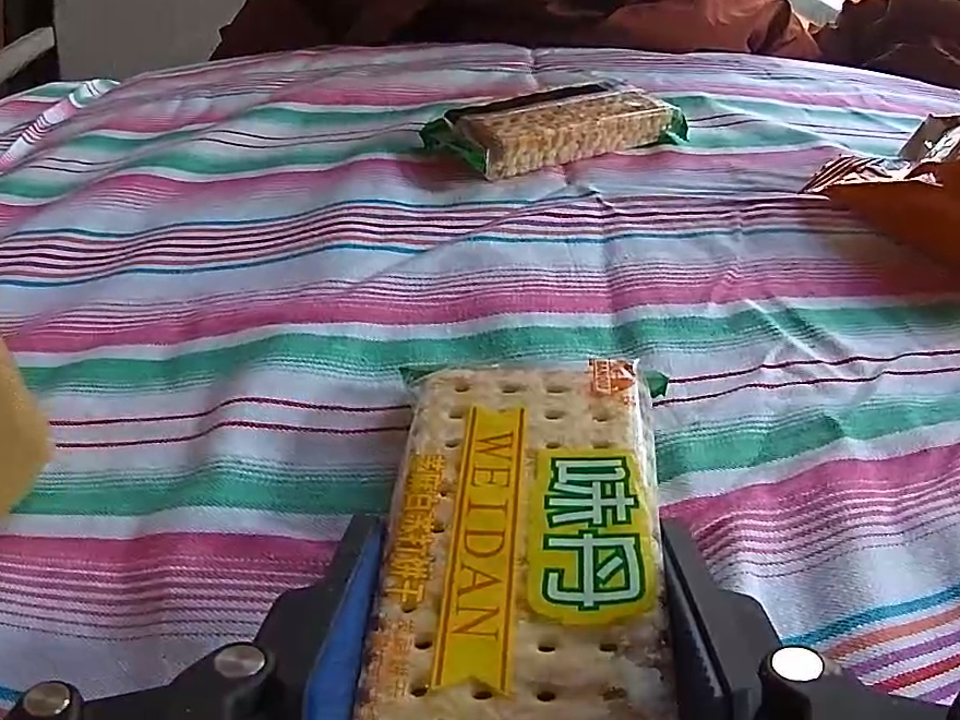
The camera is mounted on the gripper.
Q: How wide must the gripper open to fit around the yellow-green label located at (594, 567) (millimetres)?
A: 20 mm
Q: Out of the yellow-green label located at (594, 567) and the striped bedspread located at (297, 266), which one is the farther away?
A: the striped bedspread
